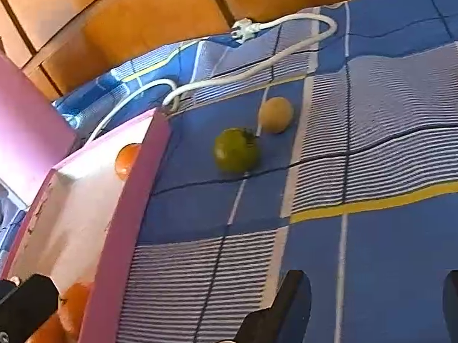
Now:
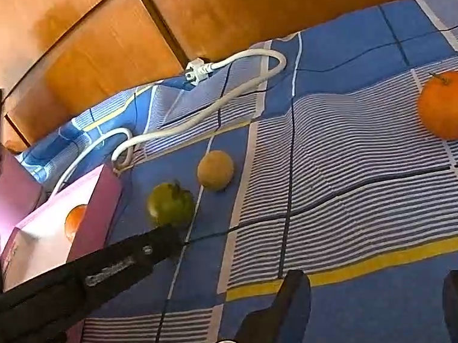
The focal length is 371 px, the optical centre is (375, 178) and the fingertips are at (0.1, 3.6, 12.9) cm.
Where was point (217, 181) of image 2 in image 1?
[278, 124]
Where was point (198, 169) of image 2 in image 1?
[259, 114]
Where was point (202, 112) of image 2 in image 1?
[256, 65]
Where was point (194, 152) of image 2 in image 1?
[248, 100]
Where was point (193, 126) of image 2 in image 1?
[247, 77]
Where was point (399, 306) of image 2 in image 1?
[452, 225]
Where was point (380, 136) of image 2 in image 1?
[429, 93]
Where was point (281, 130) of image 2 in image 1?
[336, 85]
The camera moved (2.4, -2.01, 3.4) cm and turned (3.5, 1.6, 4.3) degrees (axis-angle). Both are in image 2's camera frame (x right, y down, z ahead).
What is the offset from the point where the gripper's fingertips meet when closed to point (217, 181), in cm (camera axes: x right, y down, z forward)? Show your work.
Match in image 1: (278, 124)
Lens distortion: too large to triangulate
Depth ≈ 23.3 cm
Right of the camera ≈ -10.6 cm
Down from the camera ≈ 0.2 cm
Offset = (right, down, depth) - fingertips = (-10.6, 0.2, 23.3) - (0.1, 3.6, 12.9) = (-10.7, -3.4, 10.4) cm
Would closing now pinch that exact spot? no
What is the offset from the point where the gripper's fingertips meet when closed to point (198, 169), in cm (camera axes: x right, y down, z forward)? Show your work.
Match in image 1: (259, 114)
Lens distortion: too large to triangulate
Depth ≈ 23.6 cm
Right of the camera ≈ -12.2 cm
Down from the camera ≈ -0.6 cm
Offset = (right, down, depth) - fingertips = (-12.2, -0.6, 23.6) - (0.1, 3.6, 12.9) = (-12.3, -4.2, 10.7) cm
Would closing now pinch that exact spot? no
